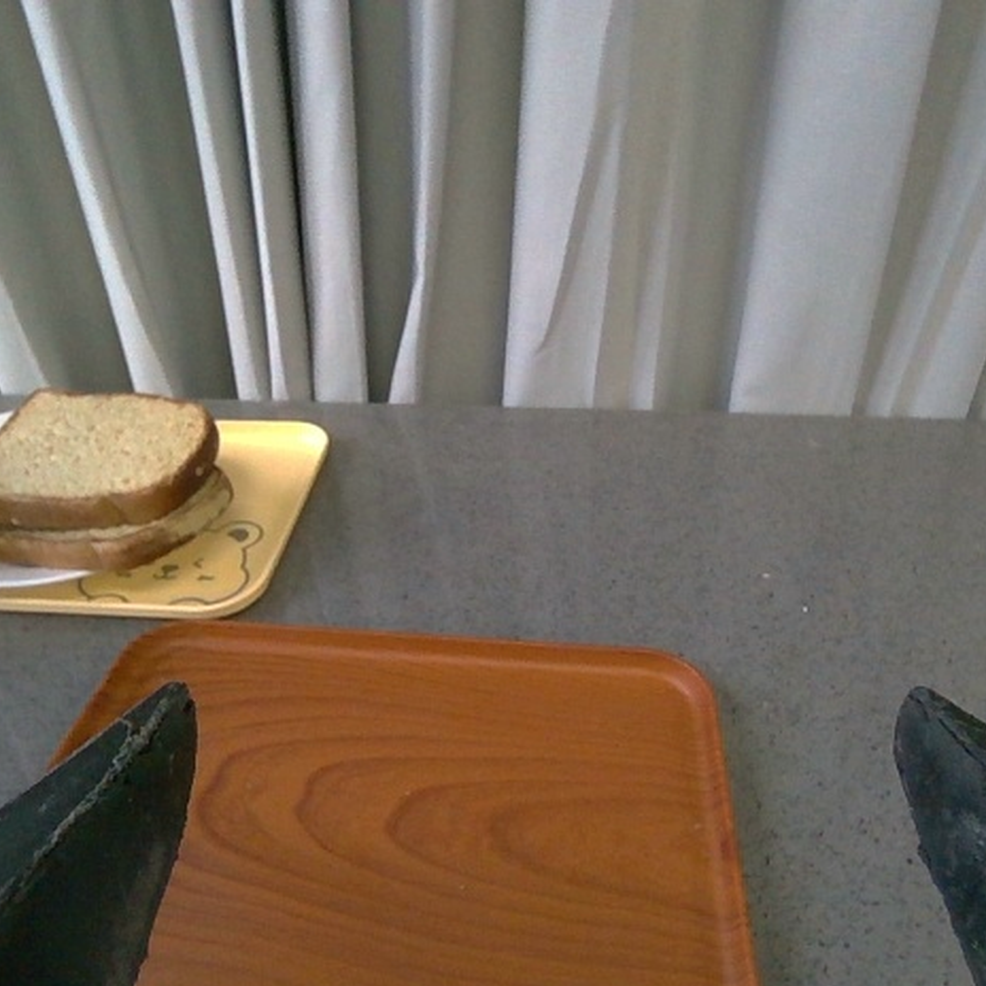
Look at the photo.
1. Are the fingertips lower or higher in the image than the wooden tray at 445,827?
Higher
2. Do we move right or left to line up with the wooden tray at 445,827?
Left
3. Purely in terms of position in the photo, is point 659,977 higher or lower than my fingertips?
Lower
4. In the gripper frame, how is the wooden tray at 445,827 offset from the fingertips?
Left: 2.2 cm, down: 22.7 cm, forward: 17.3 cm
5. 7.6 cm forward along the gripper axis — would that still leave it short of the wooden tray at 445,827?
Yes
